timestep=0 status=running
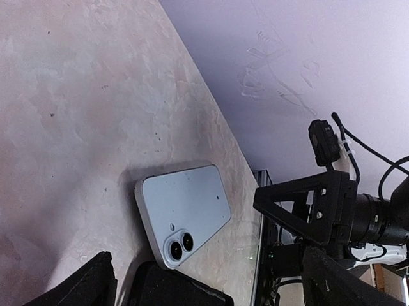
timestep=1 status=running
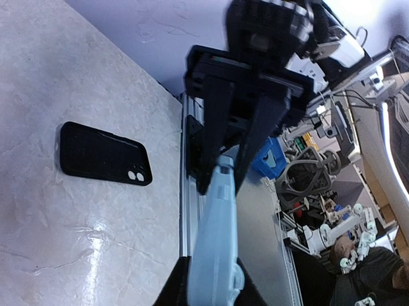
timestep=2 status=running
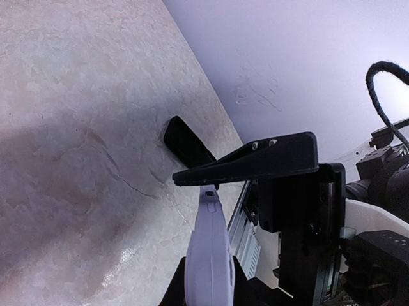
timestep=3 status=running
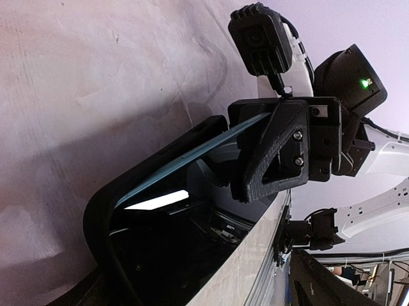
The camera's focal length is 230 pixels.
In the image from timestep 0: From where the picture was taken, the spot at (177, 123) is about 236 mm away.
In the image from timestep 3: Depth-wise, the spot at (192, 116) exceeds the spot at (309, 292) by 95 mm.
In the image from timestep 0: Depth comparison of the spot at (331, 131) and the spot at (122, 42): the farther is the spot at (331, 131).
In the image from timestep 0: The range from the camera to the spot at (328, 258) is 76 mm.
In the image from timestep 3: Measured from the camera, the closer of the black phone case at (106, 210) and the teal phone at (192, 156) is the black phone case.
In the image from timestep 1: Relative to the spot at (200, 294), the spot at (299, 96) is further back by 94 mm.
